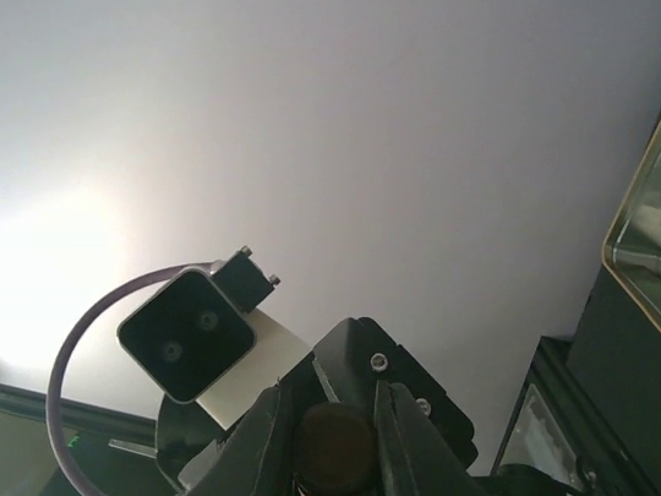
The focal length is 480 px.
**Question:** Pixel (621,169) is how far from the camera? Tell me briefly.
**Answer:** It's about 59.0 centimetres away.

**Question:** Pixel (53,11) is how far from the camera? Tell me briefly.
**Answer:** It's about 60.3 centimetres away.

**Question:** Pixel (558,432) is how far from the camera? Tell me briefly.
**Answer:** It's about 56.7 centimetres away.

